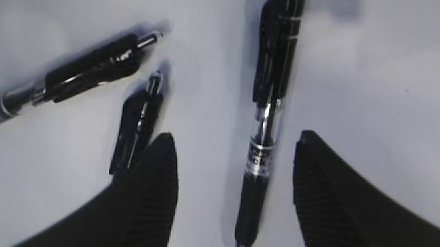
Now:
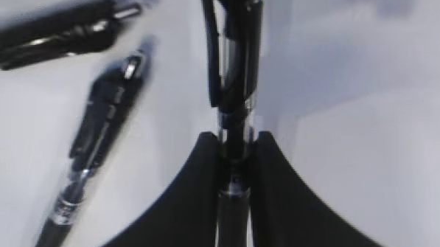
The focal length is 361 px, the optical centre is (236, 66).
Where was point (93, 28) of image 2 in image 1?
[122, 58]
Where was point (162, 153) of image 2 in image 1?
[186, 160]
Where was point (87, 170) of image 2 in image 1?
hidden
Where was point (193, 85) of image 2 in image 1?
[204, 97]
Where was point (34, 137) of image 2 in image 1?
[80, 157]
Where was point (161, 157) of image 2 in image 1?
[185, 164]
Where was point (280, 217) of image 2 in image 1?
on the gripper
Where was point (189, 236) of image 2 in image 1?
on the gripper
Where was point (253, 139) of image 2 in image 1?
on the gripper
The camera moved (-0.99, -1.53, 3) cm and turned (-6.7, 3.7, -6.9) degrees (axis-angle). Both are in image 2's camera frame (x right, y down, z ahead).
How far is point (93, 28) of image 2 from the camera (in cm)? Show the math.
Same point in image 1: (122, 58)
Lens distortion: small
Corrected for the turn = (122, 58) rotated by (6.7, -3.7, 6.9) degrees = (99, -1)
Parallax in y = -1 − 28 = -29 px
Pixels from centre = -1 − 66 = -67 px
Depth = (focal length × move down − pixels from centre × move ahead) / parallax = (361 × (-1.53) − (-67) × 3) / (-29) = (-552.33 − (-201)) / (-29) = -351.33 / (-29) = 12.1 cm
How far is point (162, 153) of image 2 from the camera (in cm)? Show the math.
Same point in image 1: (186, 160)
Lens distortion: small
Corrected for the turn = (186, 160) rotated by (6.7, -3.7, 6.9) degrees = (155, 109)
Parallax in y = 109 − 153 = -44 px
Pixels from centre = 109 − 66 = 43 px
Depth = (focal length × move down − pixels from centre × move ahead) / parallax = (361 × (-1.53) − 43 × 3) / (-44) = (-552.33 − 129) / (-44) = -681.33 / (-44) = 15.5 cm
